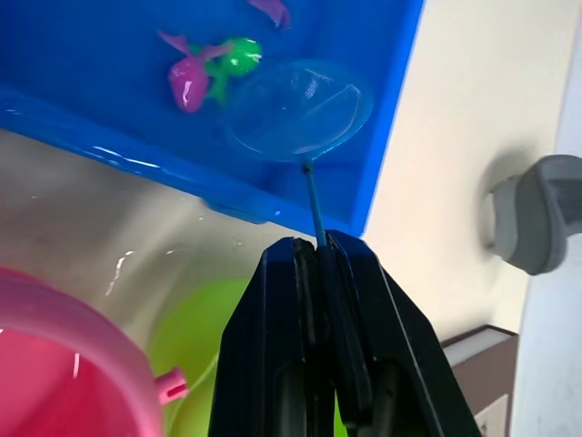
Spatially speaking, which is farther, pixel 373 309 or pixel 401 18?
pixel 401 18

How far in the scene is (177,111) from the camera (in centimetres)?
18.1

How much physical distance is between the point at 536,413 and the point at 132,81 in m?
0.626

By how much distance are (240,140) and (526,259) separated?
1.155 ft

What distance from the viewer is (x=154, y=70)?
0.563ft

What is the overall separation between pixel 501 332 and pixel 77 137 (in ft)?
1.517

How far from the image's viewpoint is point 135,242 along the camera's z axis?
0.180 metres

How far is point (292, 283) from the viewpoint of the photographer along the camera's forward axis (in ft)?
0.222

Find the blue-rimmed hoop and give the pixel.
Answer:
[300, 109]

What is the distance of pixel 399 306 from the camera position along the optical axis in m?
0.065

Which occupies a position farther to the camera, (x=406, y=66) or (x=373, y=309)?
(x=406, y=66)

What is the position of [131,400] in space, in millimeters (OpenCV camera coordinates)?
(-48, 55, 105)

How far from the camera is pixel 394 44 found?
187 mm

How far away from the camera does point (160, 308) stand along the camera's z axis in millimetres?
193

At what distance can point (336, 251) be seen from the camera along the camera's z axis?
78 millimetres

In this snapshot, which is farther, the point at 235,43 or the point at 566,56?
the point at 566,56

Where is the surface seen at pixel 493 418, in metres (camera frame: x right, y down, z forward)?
(0.222, 0.223, 0.388)
